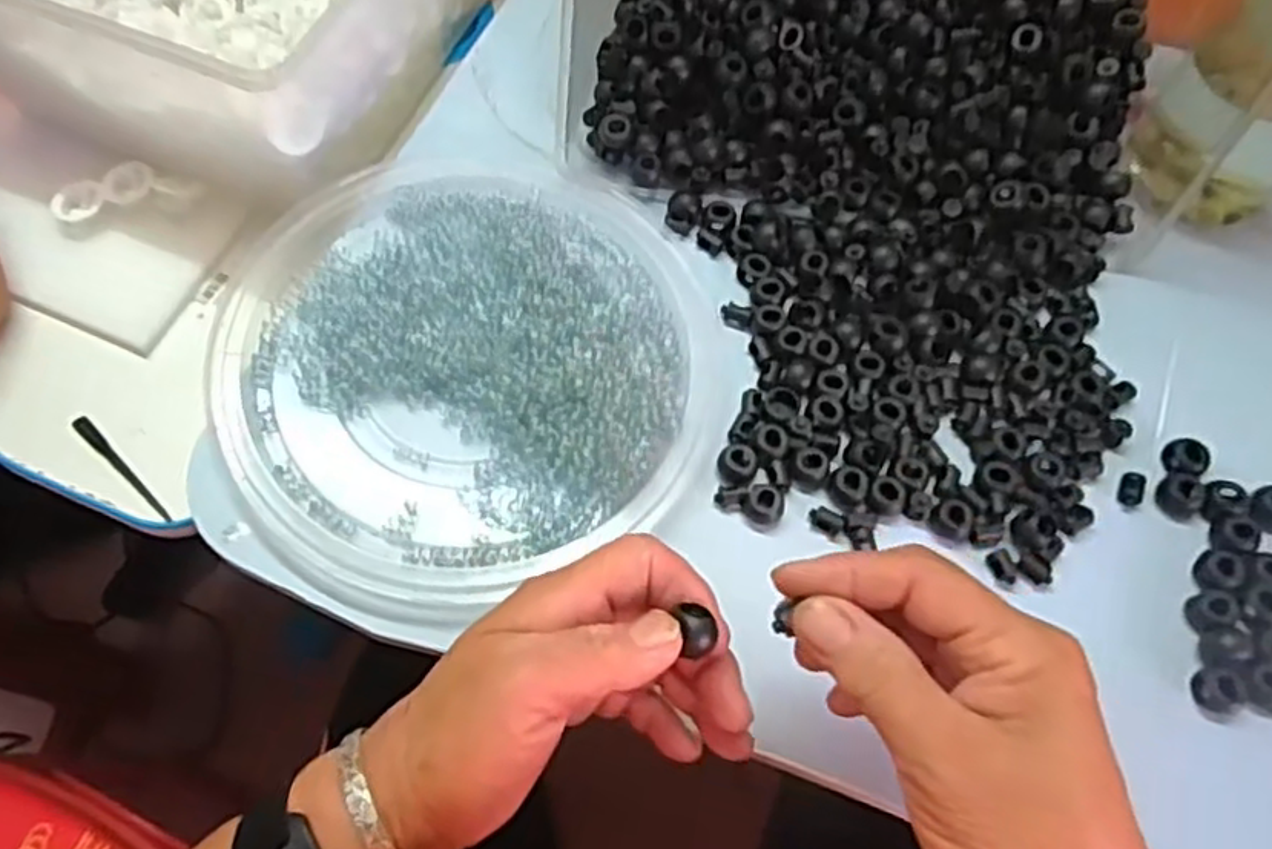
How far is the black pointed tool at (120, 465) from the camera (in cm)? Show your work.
Edges: (75, 417), (171, 525)
Real span across the line of sight: about 7.9 cm
Span in the image = sqrt((171 - 75)^2 + (525 - 417)^2) = 144 px
Focal length: about 930 px
Depth = focal length * real span / span in the image = 930 * 7.9 / 144 = 51.0 cm
